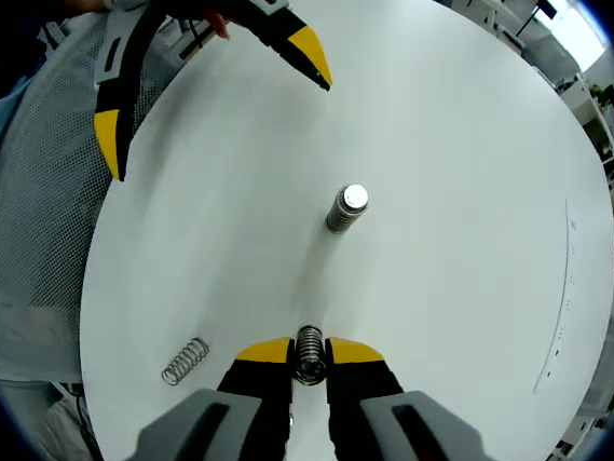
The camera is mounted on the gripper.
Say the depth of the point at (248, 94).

about 183 mm

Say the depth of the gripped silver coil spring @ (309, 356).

about 93 mm

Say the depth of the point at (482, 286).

about 154 mm

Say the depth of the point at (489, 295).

about 153 mm

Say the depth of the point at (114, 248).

about 156 mm

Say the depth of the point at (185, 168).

about 169 mm

